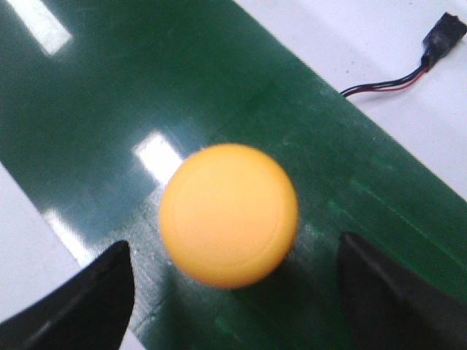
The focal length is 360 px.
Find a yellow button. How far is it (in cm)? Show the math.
Pixel: (229, 215)
Edge pixels: (178, 266), (279, 165)
Apparent size = √((279 - 178)² + (266 - 165)²) = 143 px
Physical size ≈ 3.9 cm
Distance from the camera = focal length × physical size / apparent size = 360 × 3.9 / 143 = 9.8 cm
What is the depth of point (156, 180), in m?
0.173
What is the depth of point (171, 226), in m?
0.096
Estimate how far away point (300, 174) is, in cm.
17.0
